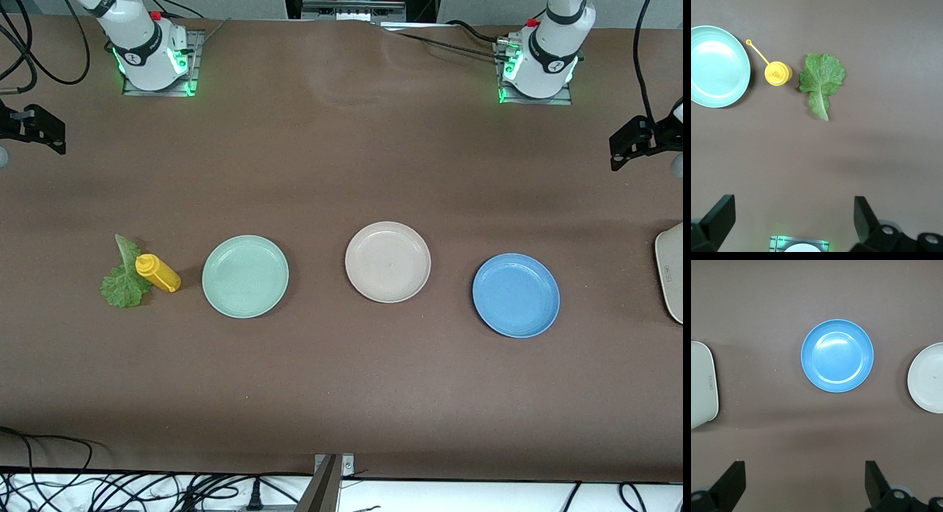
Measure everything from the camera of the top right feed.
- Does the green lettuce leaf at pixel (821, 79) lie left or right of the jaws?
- Right
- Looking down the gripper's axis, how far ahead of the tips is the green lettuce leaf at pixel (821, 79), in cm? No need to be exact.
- 38 cm
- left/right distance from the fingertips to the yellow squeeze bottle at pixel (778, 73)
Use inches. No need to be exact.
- Left: 2 in
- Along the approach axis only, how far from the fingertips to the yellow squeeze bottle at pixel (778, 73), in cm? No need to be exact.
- 24 cm
